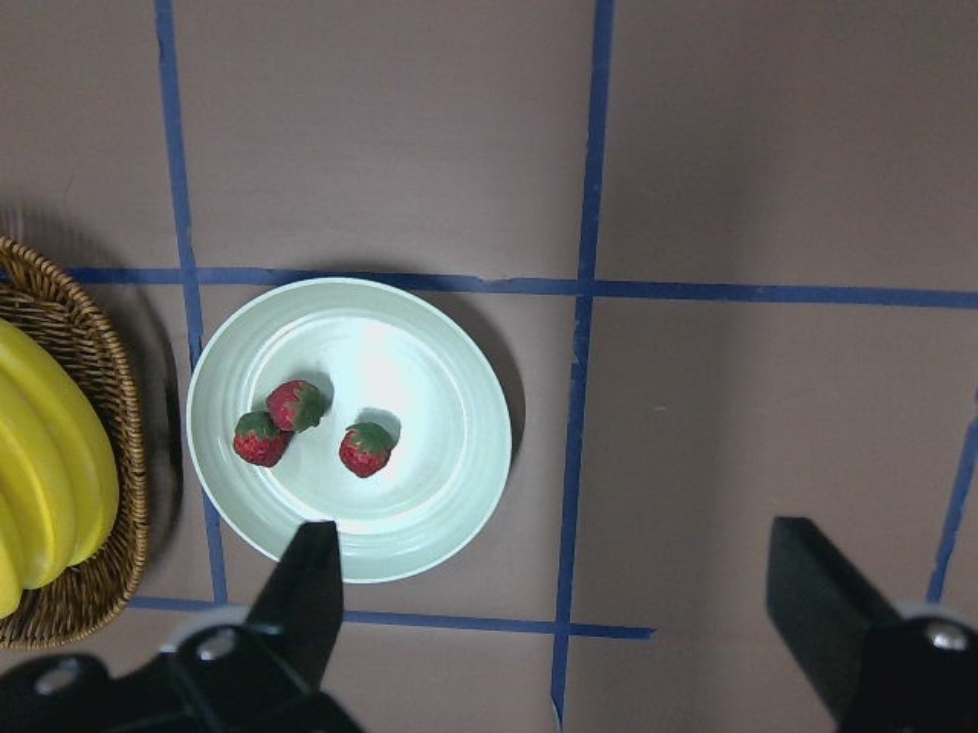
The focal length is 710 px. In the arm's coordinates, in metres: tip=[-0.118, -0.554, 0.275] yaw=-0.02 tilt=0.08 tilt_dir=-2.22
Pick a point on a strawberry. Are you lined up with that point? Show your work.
Strawberry: pixel (369, 443)
Spot straight below the gripper: (552, 306)
Error right in the picture: about -0.108 m
Error up in the picture: about -0.075 m
Picture right, in the arm's axes = (cos(yaw), sin(yaw)) = (cos(-0.02), sin(-0.02)) = (1.000, -0.020)
Picture up, in the arm's axes = (-sin(yaw), cos(yaw)) = (0.020, 1.000)
Move = error right * picture right + error up * picture up = -0.108 * (1.000, -0.020) + (-0.075) * (0.020, 1.000) = (-0.110, -0.073) m
New position = tip + move = (-0.118, -0.554) + (-0.110, -0.073) = (-0.228, -0.627) m
Length of the move = sqrt((-0.110)^2 + (-0.073)^2) = 0.132 m
Lined up (within 0.02 m)? 0.132 >= 0.02, so no
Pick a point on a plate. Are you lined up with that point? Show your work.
Plate: pixel (395, 365)
Spot straight below the gripper: (552, 306)
Error right in the picture: about -0.094 m
Error up in the picture: about -0.035 m
Picture right, in the arm's axes = (cos(yaw), sin(yaw)) = (cos(-0.02), sin(-0.02)) = (1.000, -0.020)
Picture up, in the arm's axes = (-sin(yaw), cos(yaw)) = (0.020, 1.000)
Move = error right * picture right + error up * picture up = -0.094 * (1.000, -0.020) + (-0.035) * (0.020, 1.000) = (-0.095, -0.033) m
New position = tip + move = (-0.118, -0.554) + (-0.095, -0.033) = (-0.213, -0.587) m
Length of the move = sqrt((-0.095)^2 + (-0.033)^2) = 0.101 m
Lined up (within 0.02 m)? 0.101 >= 0.02, so no
